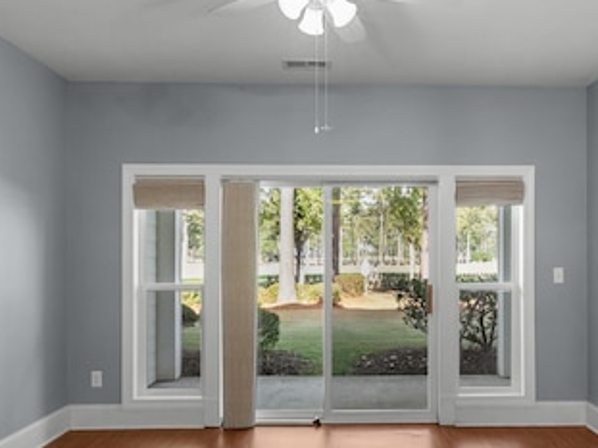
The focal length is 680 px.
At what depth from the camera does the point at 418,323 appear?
5.57 m

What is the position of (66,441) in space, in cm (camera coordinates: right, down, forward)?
(-169, 160, 510)

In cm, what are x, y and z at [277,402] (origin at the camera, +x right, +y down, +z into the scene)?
(-17, 153, 576)

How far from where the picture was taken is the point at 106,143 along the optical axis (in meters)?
5.63

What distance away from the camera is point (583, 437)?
15.8 ft

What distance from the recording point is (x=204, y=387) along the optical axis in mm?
5456

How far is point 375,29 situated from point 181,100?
2.00 meters

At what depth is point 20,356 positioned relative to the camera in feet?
15.6

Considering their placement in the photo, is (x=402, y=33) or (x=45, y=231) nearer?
(x=402, y=33)

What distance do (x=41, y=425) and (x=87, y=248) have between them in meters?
1.38

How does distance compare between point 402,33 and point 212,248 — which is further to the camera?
point 212,248

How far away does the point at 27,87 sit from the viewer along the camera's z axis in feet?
16.4

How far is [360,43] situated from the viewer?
4.44 m

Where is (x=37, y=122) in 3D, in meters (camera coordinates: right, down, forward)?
(-1.83, -0.71, 5.14)

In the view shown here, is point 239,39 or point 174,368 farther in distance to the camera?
point 174,368

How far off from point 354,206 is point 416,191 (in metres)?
0.53

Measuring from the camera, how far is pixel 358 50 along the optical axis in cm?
461

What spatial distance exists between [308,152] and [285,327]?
1464 millimetres

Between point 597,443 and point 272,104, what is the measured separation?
3.57m

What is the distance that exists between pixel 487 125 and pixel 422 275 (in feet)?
4.35

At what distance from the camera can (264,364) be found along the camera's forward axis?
5825mm
